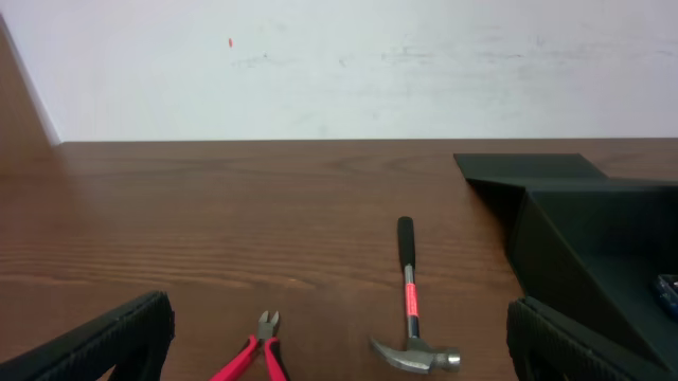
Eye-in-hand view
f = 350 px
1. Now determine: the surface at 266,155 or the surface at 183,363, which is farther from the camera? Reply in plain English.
From the camera's viewpoint, the farther of the surface at 266,155 and the surface at 183,363 is the surface at 266,155.
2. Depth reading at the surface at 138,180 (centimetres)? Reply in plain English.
The distance from the camera to the surface at 138,180 is 51.2 centimetres.
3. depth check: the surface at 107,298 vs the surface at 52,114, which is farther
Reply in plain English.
As for the surface at 107,298 and the surface at 52,114, the farther away is the surface at 52,114.
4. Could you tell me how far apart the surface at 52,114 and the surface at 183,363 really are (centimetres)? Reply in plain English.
The Euclidean distance from the surface at 52,114 to the surface at 183,363 measures 60.8 centimetres.
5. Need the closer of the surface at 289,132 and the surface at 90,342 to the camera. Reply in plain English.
Of the surface at 289,132 and the surface at 90,342, the shallower in depth is the surface at 90,342.
